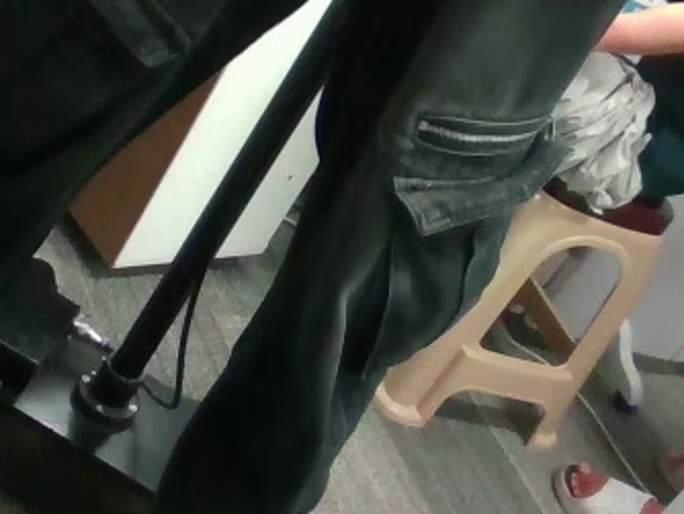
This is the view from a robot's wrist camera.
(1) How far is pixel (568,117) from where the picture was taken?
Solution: Roughly 1498mm.
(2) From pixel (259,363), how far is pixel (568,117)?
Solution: Roughly 643mm.
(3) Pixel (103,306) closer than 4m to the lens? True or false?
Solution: True.
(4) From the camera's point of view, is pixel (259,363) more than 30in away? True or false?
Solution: True.
